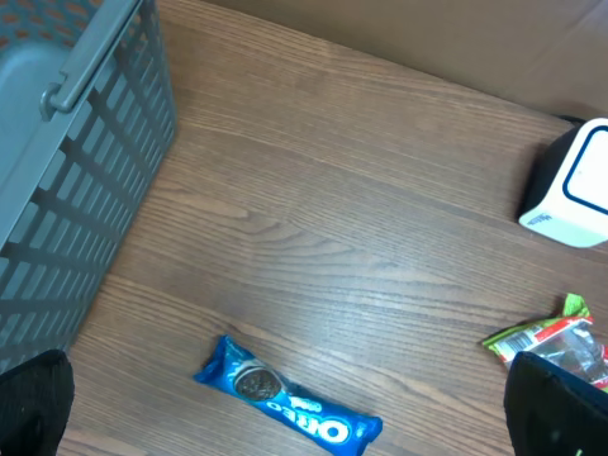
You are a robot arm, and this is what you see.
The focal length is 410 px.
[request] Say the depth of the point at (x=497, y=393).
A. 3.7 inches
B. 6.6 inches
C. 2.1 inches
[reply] A
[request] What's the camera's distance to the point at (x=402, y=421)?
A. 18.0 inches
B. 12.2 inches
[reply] A
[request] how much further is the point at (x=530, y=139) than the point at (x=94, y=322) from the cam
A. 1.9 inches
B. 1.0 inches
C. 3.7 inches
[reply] C
